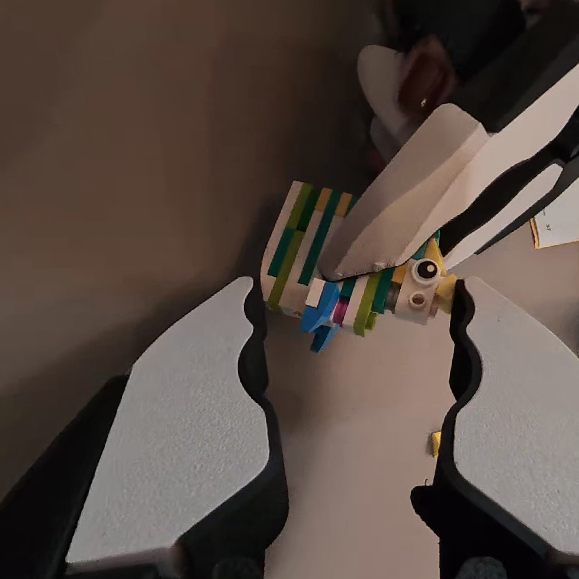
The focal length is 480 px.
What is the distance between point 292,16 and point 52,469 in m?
0.162

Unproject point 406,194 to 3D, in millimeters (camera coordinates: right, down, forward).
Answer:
(30, -23, 117)

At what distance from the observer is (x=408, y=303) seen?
0.127 metres

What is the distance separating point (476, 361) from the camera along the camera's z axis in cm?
9.0

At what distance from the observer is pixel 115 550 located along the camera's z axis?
65 mm

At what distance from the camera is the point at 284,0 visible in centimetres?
17.5

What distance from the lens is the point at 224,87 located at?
16.2cm

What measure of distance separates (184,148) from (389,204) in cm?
7.0

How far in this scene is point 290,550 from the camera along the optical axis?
0.491 ft

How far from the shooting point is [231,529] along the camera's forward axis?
2.68 inches

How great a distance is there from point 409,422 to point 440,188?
0.313 ft

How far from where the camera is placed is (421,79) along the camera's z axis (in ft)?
0.414

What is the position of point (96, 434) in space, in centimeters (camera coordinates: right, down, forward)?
(-3.1, 2.4, 8.4)

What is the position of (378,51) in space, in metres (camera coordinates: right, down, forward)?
(0.028, -0.071, 0.144)

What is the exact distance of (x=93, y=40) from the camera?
149 millimetres
